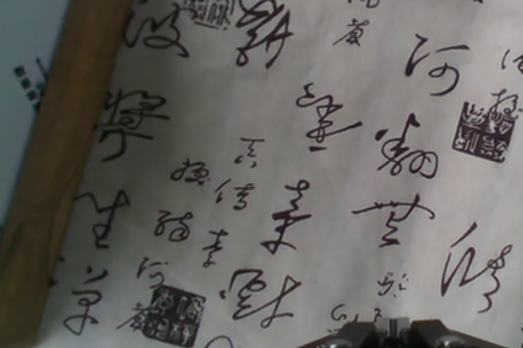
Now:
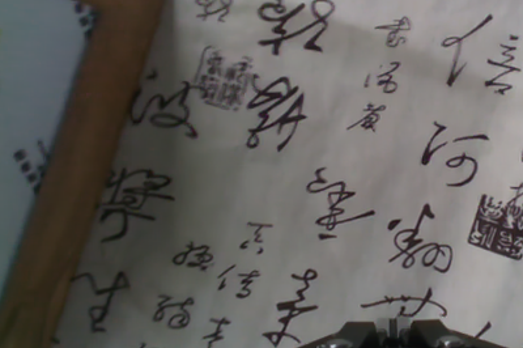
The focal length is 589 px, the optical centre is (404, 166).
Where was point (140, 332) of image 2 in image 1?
[142, 247]
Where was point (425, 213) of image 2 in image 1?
[410, 123]
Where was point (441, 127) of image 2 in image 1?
[423, 39]
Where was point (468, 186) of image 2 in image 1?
[451, 95]
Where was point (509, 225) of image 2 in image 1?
[491, 130]
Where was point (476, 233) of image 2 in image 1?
[460, 139]
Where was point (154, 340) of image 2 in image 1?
[156, 254]
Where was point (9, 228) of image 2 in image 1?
[12, 143]
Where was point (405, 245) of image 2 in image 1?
[393, 153]
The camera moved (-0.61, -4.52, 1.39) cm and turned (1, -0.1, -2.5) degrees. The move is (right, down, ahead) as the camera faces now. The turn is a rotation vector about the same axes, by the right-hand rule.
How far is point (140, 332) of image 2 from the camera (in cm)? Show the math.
Match in image 1: (142, 247)
Lens distortion: small
With the camera's turn undone = (142, 247) rotated by (-1, 0.1, 2.5) degrees = (139, 246)
Parallax in y = 246 - 332 = -86 px
Pixels from centre = 246 - 166 = 80 px
Depth = (focal length * move down - pixels from centre * move ahead) / parallax = (589 * (-4.52) - 80 * 1.39) / (-86) = (-2662.28 - 111.2) / (-86) = -2773.48 / (-86) = 32.2 cm
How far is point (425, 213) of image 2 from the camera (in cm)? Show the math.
Match in image 1: (410, 123)
Lens distortion: small
With the camera's turn undone = (410, 123) rotated by (-1, 0.1, 2.5) degrees = (413, 134)
Parallax in y = 134 - 213 = -79 px
Pixels from centre = 134 - 166 = -32 px
Depth = (focal length * move down - pixels from centre * move ahead) / parallax = (589 * (-4.52) - (-32) * 1.39) / (-79) = (-2662.28 - (-44.48)) / (-79) = -2617.8 / (-79) = 33.1 cm
